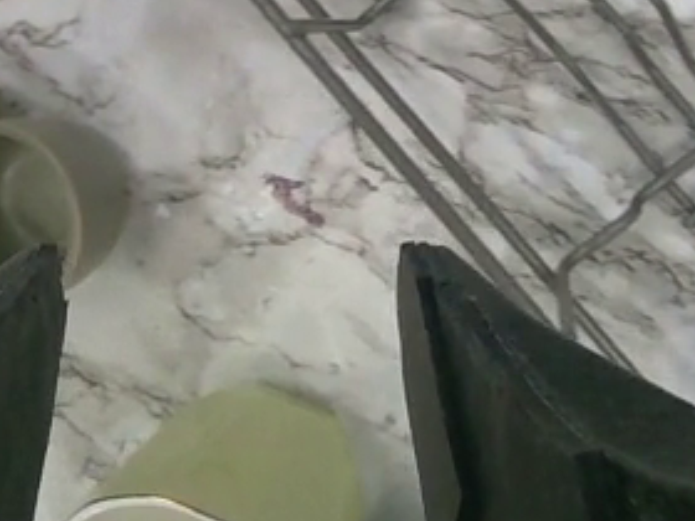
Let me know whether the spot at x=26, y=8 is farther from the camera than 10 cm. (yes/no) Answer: Yes.
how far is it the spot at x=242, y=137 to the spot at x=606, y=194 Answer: 12.7 cm.
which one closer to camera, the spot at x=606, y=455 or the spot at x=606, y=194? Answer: The spot at x=606, y=455.
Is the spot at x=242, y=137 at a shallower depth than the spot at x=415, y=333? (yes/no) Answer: No.
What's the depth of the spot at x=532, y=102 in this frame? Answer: 32.5 cm.
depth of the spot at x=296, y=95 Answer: 34.0 cm.
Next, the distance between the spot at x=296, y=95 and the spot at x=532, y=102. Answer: 8.1 cm.
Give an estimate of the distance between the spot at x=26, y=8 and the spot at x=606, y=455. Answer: 33.0 cm.
